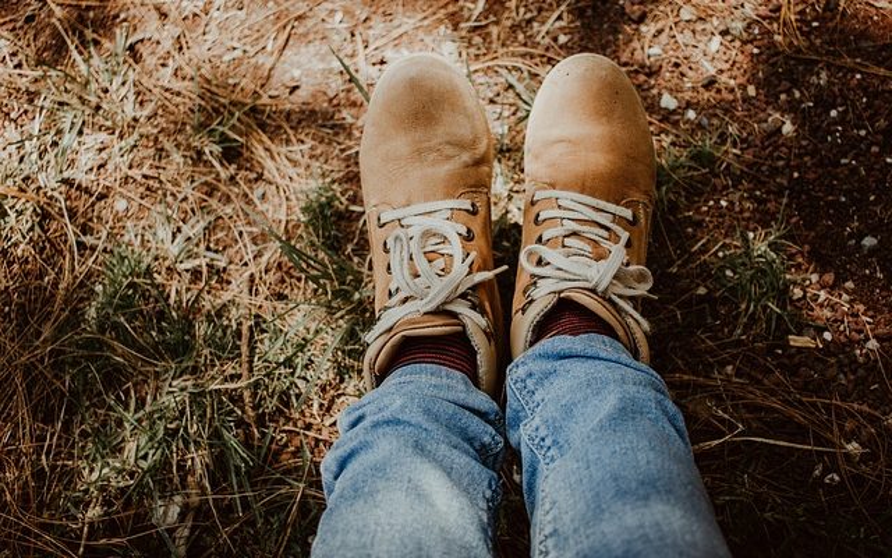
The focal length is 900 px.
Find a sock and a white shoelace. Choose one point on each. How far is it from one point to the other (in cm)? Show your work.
Sock: pixel (439, 353), depth ≈ 62.9 cm
White shoelace: pixel (425, 272), depth ≈ 64.2 cm
Difference across the image ≈ 5.8 cm
Depth difference = 64.2 - 62.9 = 1.3 cm
Straight-line distance = √(difference across the image² + depth difference²) = √(5.8² + 1.3²) = 5.9 cm
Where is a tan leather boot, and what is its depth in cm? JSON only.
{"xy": [429, 214], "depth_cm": 69.2}
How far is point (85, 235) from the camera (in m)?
0.73
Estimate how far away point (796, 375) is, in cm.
66.5
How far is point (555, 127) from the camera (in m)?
0.69
